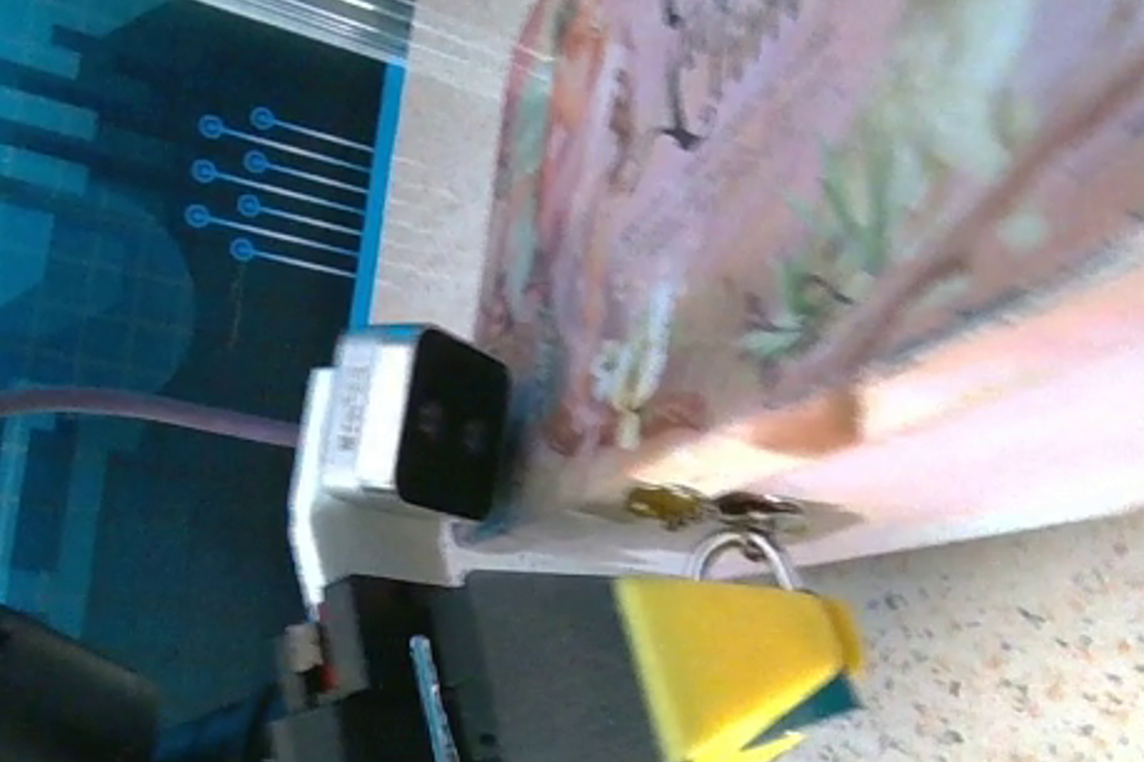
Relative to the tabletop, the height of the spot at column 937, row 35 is 11 centimeters.
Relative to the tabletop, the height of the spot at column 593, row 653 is 11 centimeters.
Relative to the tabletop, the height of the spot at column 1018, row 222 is 11 centimeters.
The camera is 21 centimeters above the tabletop.
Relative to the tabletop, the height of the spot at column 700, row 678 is 10 centimeters.
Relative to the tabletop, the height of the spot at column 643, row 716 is 11 centimeters.
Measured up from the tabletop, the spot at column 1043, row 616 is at 0 centimeters.
